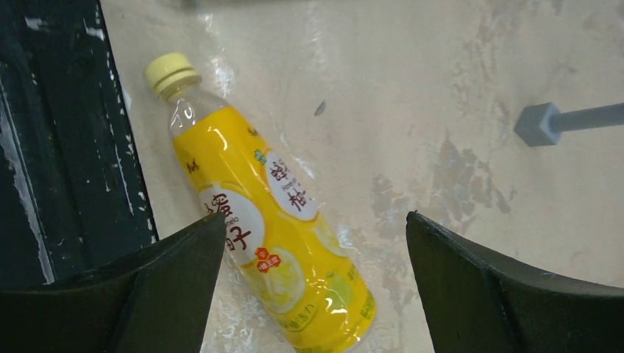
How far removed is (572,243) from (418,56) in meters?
0.302

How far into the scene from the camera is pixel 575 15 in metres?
0.371

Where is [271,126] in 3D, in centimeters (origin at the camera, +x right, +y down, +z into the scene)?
(-3.6, -4.3, 25.1)

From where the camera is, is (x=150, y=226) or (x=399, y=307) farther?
(x=399, y=307)

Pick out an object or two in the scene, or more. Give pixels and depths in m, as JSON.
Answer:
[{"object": "black rail", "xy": [67, 147], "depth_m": 0.202}]

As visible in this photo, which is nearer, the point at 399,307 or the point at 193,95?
the point at 193,95

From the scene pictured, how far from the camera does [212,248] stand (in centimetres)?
12.9

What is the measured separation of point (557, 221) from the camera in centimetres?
37.2

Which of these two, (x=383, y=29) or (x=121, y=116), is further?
(x=383, y=29)

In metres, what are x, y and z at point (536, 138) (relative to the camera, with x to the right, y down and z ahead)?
(0.231, -0.045, 0.335)

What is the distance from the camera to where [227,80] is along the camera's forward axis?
9.38 inches

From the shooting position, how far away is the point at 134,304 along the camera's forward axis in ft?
0.250

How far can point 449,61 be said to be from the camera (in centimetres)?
30.9

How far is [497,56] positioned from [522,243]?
0.676 ft

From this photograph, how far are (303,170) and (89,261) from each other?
0.527ft

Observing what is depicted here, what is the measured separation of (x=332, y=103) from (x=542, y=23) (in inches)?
10.89

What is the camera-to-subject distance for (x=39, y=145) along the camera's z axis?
196 mm

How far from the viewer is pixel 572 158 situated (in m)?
0.378
